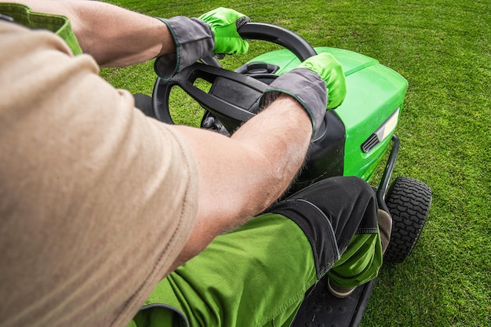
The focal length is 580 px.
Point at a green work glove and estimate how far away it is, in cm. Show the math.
Pixel: (311, 86)
Opposite edges: (261, 97), (345, 79)
Apparent size = √((345 − 261)² + (97 − 79)²) = 86 px
Actual size ≈ 19.4 cm
Depth = focal length × actual size ÷ apparent size = 580 × 19.4 ÷ 86 = 130.8 cm
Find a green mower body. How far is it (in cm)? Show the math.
Pixel: (358, 107)
Opposite edges: (321, 47), (384, 150)
Apparent size = √((384 − 321)² + (150 − 47)²) = 121 px
Actual size ≈ 34.7 cm
Depth = focal length × actual size ÷ apparent size = 580 × 34.7 ÷ 121 = 166.3 cm
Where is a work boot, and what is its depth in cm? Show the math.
Pixel: (385, 243)
Opposite edges: (336, 296), (390, 217)
Apparent size = √((390 − 336)² + (296 − 217)²) = 96 px
Actual size ≈ 27.9 cm
Depth = focal length × actual size ÷ apparent size = 580 × 27.9 ÷ 96 = 168.6 cm
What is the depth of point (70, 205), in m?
0.868
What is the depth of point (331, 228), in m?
1.333
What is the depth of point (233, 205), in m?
1.079
